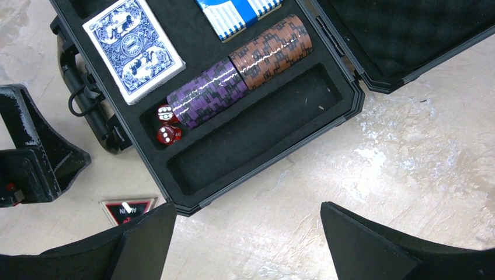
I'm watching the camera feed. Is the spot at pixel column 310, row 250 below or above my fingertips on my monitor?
below
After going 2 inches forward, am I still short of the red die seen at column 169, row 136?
yes
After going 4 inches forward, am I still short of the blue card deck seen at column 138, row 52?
yes
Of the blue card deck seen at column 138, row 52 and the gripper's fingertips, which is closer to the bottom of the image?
the gripper's fingertips
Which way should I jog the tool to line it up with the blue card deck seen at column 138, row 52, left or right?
left
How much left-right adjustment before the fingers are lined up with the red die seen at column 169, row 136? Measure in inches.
left by 3.0 inches
